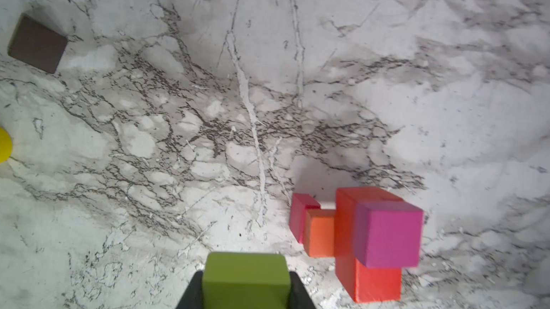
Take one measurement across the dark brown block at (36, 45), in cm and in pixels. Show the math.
Physical size ≈ 2.9 cm
Opposite edges: (29, 64), (45, 27)
Size in the image = √((45 - 29)² + (64 - 27)²) = 40 px
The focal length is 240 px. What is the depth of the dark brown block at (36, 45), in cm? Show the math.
Depth = focal length · physical size / size in the image = 240 · 2.9 / 40 = 17.4 cm
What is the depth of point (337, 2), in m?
0.20
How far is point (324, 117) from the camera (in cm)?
20.7
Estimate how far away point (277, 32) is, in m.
0.20
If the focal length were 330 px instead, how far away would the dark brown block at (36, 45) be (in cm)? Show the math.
Depth = focal length · physical size / size in the image = 330 · 2.9 / 40 = 23.9 cm
